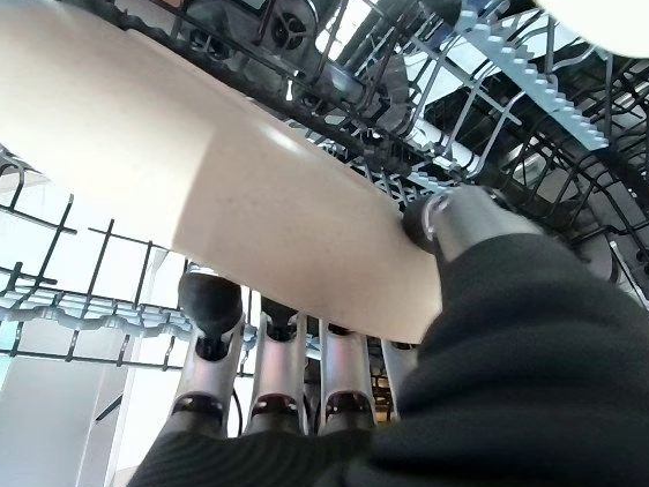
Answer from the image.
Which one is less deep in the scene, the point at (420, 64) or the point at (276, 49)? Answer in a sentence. Comparing how far the point at (420, 64) and the point at (276, 49) are from the camera, the nearer is the point at (276, 49).
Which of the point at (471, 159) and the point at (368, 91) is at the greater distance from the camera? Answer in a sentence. Comparing the point at (368, 91) and the point at (471, 159), the more distant object is the point at (471, 159).
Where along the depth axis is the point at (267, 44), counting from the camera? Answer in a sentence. From where the picture was taken, the point at (267, 44) is about 200 millimetres away.
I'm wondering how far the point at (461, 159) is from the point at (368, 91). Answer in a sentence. A string stretched from the point at (368, 91) to the point at (461, 159) would measure 105 millimetres.
